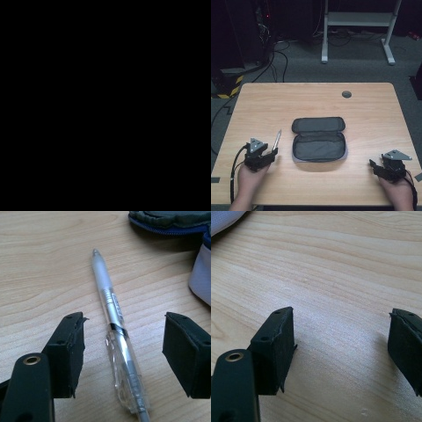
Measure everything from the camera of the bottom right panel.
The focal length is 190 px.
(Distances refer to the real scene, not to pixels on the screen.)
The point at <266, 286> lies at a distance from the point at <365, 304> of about 6.6 centimetres.
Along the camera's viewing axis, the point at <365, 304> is 12.0 centimetres out.
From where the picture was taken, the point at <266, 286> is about 13.0 centimetres away.
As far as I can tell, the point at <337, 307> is 11.9 centimetres from the camera.
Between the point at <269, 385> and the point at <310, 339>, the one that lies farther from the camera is the point at <310, 339>.
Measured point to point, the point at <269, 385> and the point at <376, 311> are 7.7 centimetres apart.
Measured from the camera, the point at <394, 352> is 9.3 centimetres away.
